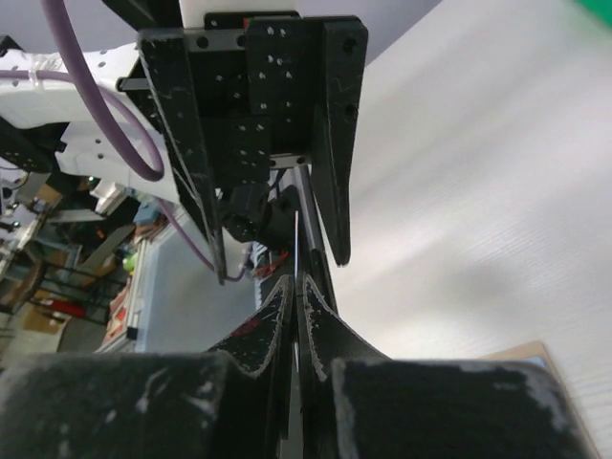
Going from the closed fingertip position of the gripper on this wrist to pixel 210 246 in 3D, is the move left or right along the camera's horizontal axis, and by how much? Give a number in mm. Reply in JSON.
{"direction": "left", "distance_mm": 44}

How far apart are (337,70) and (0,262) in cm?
341.3

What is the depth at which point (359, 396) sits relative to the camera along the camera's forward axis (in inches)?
1.25

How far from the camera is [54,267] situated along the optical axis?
127.80 inches

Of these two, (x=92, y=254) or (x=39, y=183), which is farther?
(x=92, y=254)

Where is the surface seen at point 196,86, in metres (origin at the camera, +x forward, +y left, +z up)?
(0.204, 0.060, 0.080)

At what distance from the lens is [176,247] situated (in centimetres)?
88.3

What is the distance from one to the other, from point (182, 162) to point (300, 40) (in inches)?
3.42

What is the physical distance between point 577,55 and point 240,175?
0.40m

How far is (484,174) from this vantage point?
414 millimetres

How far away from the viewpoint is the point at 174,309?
762 millimetres

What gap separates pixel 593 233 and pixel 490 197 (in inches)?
4.03

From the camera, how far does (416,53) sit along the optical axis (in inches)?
23.13

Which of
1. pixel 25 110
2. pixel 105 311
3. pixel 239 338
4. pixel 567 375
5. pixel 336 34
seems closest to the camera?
pixel 239 338

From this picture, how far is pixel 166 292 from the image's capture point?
0.82 m

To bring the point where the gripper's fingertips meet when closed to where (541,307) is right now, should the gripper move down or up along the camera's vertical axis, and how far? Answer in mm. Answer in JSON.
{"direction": "down", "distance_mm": 45}

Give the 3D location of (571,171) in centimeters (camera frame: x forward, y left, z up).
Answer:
(35.2, -25.2, 5.8)

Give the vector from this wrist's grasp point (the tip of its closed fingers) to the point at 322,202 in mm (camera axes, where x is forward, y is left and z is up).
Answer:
(72, -14, 38)

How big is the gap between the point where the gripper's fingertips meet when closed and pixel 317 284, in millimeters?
374

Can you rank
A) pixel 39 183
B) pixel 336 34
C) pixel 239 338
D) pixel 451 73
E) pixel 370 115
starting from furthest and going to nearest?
1. pixel 39 183
2. pixel 370 115
3. pixel 451 73
4. pixel 336 34
5. pixel 239 338

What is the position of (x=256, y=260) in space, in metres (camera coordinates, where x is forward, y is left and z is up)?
(0.627, 0.082, -0.047)

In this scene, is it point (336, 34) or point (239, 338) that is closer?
point (239, 338)

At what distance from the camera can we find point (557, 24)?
16.98 inches

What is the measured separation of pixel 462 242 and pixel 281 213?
27.4 cm

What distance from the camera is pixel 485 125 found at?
441 mm

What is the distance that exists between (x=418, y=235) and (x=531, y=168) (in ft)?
0.44

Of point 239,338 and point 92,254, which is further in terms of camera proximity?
point 92,254
